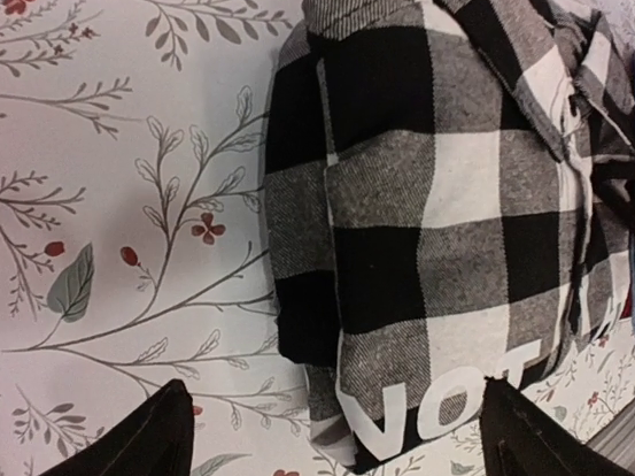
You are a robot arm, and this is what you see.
lateral correction for the cloth @ 450,98:
right
the cloth @ 450,98 approach depth from the fingertips (millimeters):
66
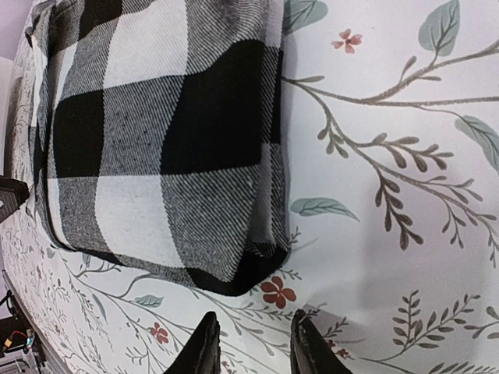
lateral correction for the cloth @ 154,136:
left
the cloth @ 154,136 approach depth from the fingertips (millimeters):
23
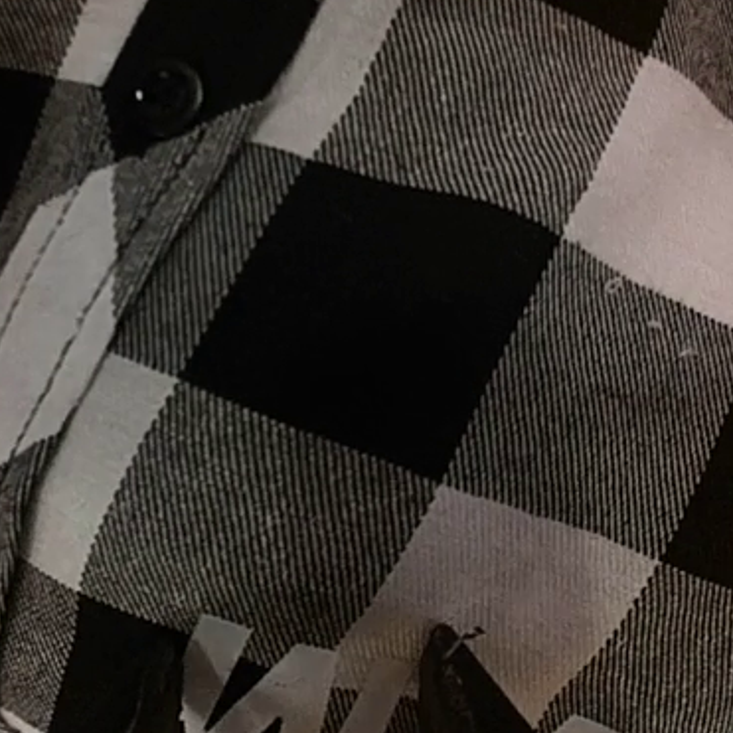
lateral correction for the cloth @ 494,313:
right
the cloth @ 494,313 approach depth from the fingertips (millimeters):
19
